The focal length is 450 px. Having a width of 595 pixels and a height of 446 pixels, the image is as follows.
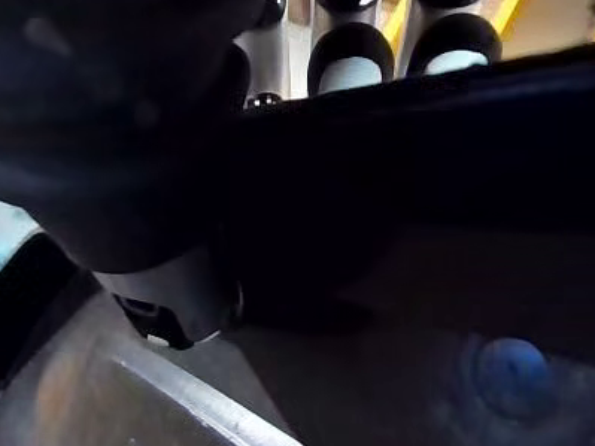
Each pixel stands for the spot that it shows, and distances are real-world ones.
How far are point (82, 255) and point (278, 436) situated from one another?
4.7 cm

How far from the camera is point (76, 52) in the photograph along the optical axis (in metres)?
0.040

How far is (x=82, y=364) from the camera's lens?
0.433ft

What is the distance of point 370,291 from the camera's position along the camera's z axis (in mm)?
75

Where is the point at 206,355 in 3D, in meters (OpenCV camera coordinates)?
(-0.018, 0.026, 0.091)

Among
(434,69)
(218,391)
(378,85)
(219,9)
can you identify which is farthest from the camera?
(434,69)

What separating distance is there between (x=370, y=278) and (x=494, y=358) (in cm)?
2.0

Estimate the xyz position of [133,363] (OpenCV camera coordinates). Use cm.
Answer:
(-3.7, 3.2, 10.1)

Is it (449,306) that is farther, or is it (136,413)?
(136,413)

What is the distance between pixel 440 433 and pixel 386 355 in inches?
0.49

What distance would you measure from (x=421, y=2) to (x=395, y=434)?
102 mm

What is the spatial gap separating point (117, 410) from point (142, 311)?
0.150 feet

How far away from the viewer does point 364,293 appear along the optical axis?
0.248 ft

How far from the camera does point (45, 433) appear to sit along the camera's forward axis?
0.150 metres

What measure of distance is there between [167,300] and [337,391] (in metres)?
0.031

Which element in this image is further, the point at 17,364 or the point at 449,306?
the point at 17,364

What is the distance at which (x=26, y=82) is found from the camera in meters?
0.040

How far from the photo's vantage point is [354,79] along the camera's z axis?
0.120 metres

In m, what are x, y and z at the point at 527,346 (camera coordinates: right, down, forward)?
(0.032, 0.017, 0.066)

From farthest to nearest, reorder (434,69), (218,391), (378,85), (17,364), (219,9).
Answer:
(17,364) > (434,69) > (218,391) > (378,85) > (219,9)

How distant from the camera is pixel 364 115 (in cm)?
6.7

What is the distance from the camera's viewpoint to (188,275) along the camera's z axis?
68 mm
